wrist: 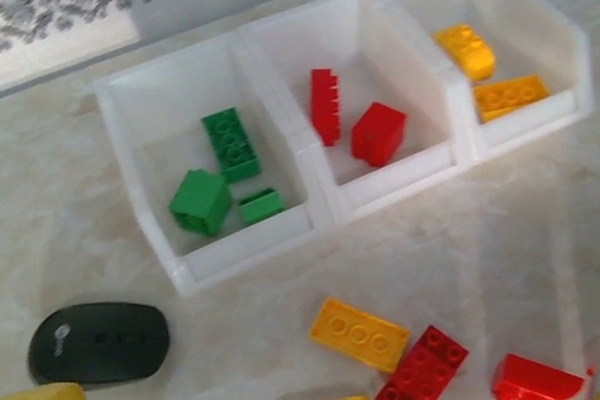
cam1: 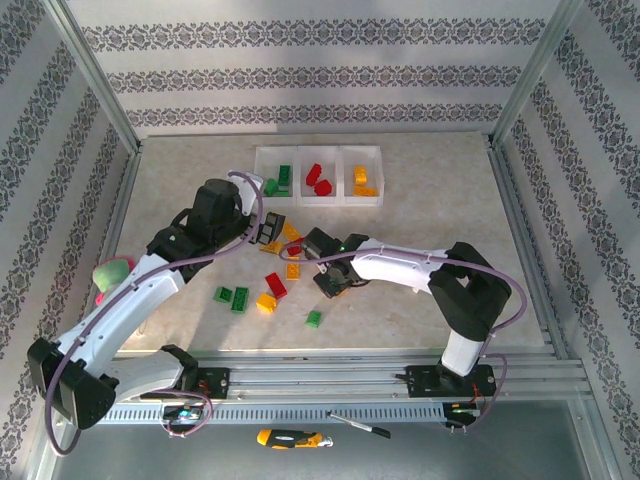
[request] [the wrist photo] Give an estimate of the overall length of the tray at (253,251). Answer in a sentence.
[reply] The longest side of the tray at (253,251) is approximately 361 mm.
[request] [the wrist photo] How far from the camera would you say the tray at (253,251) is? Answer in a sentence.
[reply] Relative to the camera, the tray at (253,251) sits at a depth of 353 mm.
